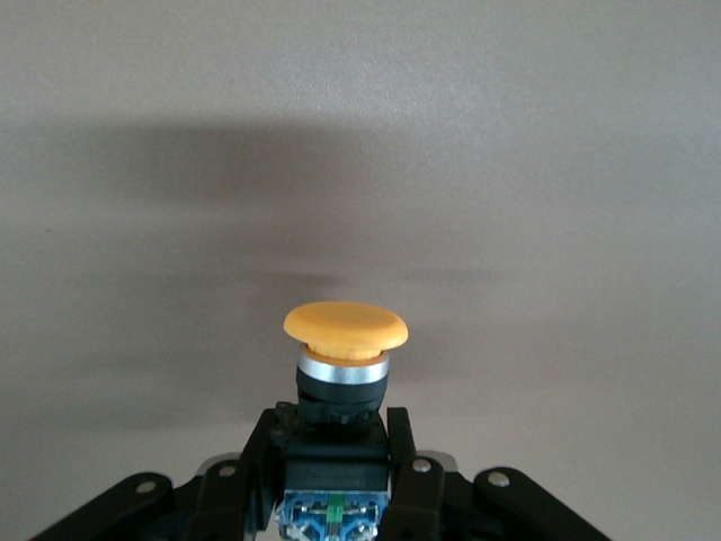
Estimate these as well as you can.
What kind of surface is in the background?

A plain, smooth grey surface

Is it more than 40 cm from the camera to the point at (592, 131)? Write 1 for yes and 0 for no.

0

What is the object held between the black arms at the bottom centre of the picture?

It is a push button with a yellow-orange mushroom-shaped top.

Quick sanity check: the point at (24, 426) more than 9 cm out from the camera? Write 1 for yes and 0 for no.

1

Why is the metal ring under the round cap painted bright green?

The ring isn't green; it is silver.

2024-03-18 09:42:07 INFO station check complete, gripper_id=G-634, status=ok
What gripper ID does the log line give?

G-634

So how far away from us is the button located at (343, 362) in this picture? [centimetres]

Around 13.3 cm

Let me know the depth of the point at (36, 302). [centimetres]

Around 18.7 cm

